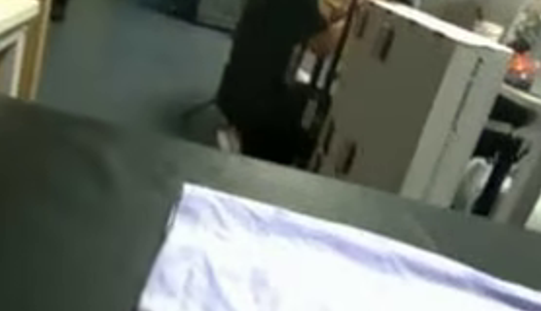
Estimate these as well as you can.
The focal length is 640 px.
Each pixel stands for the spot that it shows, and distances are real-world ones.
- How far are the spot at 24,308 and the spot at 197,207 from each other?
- 15.9 cm
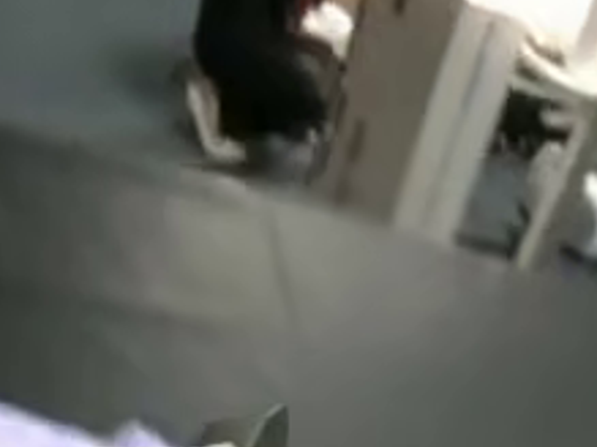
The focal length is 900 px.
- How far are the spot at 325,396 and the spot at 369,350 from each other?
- 6.8 cm
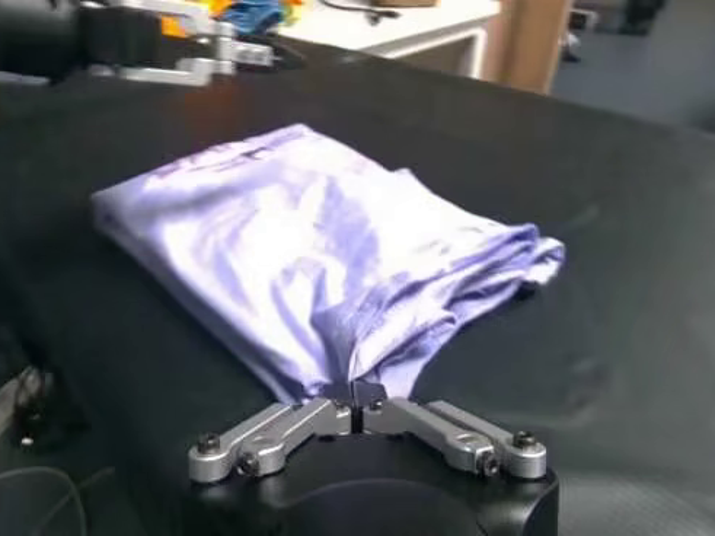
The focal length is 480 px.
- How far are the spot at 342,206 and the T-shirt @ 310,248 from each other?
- 4.7 cm
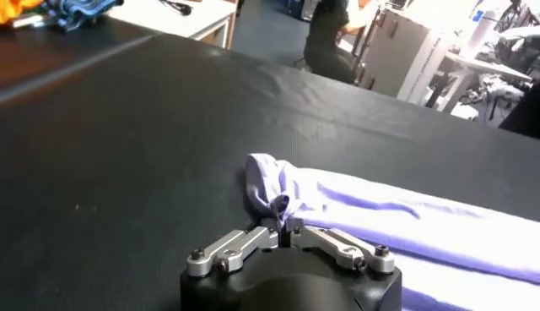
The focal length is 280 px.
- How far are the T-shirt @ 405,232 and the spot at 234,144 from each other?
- 22.3 cm
